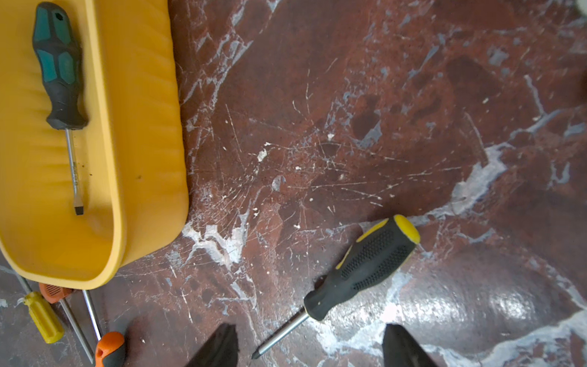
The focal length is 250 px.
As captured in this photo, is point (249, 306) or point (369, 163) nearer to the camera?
point (369, 163)

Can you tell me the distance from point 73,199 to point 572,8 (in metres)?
0.384

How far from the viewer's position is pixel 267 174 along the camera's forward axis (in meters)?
0.184

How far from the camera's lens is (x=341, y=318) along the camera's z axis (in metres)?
0.170

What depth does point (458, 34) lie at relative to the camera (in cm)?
12.9

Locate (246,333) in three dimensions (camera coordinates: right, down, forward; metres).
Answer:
(-0.037, 0.113, 0.205)

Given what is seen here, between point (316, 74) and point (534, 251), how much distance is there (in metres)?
0.152

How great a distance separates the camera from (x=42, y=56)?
0.760ft

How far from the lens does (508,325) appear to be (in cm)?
12.9

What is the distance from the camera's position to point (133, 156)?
161 mm

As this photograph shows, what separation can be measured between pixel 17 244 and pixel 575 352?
385 millimetres

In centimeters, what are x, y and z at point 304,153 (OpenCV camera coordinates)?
(0.8, -1.8, 17.1)

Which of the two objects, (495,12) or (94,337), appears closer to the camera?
(495,12)

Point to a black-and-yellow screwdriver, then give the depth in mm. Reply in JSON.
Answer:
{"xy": [362, 270], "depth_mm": 136}

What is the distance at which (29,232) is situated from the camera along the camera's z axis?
23.0cm

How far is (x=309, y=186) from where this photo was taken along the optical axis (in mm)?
172

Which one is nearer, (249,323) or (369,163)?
(369,163)
